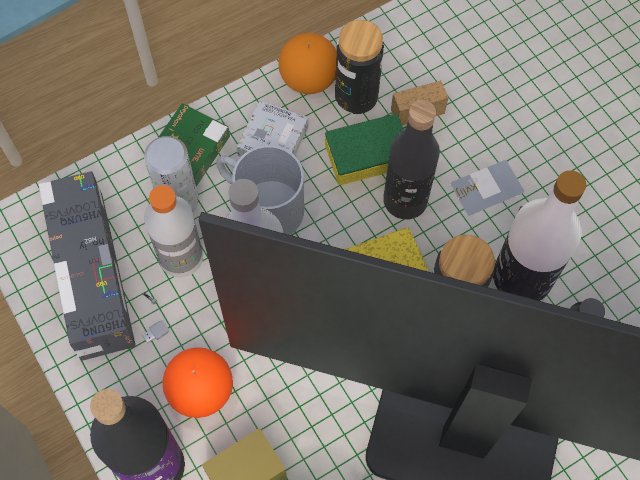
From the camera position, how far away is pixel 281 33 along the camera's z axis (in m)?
2.564

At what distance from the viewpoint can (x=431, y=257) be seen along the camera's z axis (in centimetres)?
133.0

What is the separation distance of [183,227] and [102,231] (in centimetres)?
12.7

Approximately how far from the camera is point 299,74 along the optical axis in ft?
4.481

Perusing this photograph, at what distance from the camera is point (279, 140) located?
136.6cm

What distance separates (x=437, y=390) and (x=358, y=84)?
1.444 feet

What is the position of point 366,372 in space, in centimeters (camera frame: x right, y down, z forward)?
(5.1, 14.6, 112.1)

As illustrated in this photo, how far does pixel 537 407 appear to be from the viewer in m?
1.062

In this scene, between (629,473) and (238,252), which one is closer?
(238,252)

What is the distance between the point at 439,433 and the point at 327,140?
411 millimetres

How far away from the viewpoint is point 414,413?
4.063ft

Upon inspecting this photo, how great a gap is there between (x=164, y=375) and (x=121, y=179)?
30.4 cm

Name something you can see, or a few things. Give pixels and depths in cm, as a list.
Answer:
- box (273,129): 137.3 cm
- card (487,187): 136.9 cm

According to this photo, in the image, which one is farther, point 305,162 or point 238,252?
point 305,162

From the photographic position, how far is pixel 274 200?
4.450 feet

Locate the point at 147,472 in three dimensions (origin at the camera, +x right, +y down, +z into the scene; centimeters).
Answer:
(-18.2, 24.6, 107.5)

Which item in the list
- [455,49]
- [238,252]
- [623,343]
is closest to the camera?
[623,343]

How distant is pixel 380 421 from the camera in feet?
4.049
